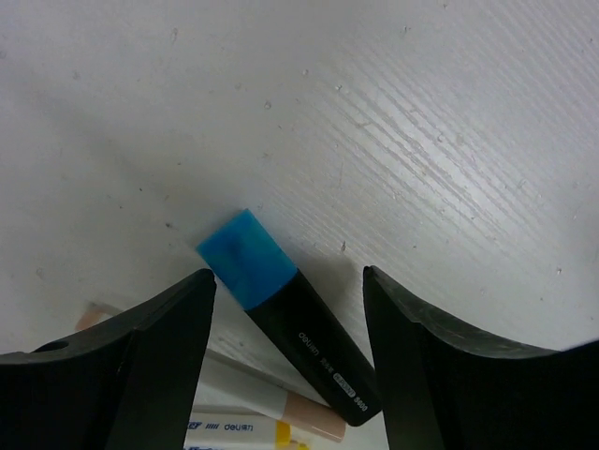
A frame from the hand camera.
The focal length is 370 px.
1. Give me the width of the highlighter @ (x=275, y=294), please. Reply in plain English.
Somewhere near 1.0 inches.
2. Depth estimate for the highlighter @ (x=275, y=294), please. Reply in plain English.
5.6 inches.
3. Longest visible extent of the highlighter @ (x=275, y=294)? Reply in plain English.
My estimate is 4.0 inches.
